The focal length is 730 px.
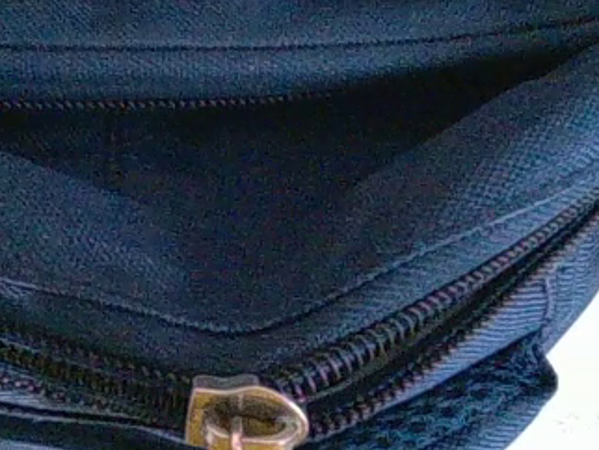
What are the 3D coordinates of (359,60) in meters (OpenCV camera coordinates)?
(0.010, -0.028, 0.127)

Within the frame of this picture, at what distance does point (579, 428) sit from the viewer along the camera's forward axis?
367 millimetres

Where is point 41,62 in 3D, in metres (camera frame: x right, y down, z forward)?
(-0.041, -0.026, 0.113)

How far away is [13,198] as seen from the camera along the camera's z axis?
0.106 metres

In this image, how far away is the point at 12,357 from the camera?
9.5cm

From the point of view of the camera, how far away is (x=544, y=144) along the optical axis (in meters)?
0.104

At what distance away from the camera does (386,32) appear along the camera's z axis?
0.129m

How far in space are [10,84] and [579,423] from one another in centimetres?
33.6

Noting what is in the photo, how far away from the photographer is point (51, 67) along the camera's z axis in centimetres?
11.4

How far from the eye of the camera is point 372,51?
128 millimetres

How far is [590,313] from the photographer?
38.3 cm

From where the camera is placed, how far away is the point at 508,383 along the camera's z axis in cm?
12.4

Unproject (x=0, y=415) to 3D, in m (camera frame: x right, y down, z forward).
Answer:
(-0.042, 0.027, 0.098)
